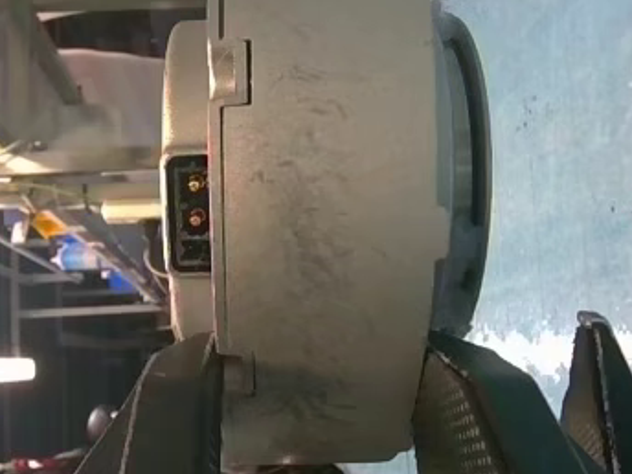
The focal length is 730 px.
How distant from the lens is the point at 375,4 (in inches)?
3.61

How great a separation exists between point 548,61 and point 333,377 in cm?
21.1

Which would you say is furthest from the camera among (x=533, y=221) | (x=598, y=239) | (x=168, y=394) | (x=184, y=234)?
(x=533, y=221)

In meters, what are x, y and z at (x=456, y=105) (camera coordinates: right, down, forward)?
(0.019, -0.018, 0.105)

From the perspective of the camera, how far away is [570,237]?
0.252m

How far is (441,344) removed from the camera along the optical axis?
0.295 feet

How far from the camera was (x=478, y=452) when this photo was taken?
7.3 cm

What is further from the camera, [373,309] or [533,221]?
[533,221]

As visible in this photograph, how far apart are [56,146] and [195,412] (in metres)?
0.901

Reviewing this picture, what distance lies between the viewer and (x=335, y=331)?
8.8cm

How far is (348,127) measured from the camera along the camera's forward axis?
3.40 inches

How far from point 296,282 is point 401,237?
0.043 ft

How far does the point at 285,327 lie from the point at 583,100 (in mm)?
190

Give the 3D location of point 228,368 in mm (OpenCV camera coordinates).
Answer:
(-11, 16, 88)

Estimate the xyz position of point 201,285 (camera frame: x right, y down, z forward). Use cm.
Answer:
(-1.6, 0.7, 9.7)

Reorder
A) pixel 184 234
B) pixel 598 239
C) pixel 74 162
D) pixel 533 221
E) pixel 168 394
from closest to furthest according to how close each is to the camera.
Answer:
pixel 168 394
pixel 184 234
pixel 598 239
pixel 533 221
pixel 74 162

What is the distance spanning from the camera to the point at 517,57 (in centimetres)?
29.5

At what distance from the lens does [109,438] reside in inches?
2.77

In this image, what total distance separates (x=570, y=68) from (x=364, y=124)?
0.624 ft

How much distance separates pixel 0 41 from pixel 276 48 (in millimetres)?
932

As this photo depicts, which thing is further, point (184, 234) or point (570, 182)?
point (570, 182)

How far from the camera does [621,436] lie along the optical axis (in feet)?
0.322
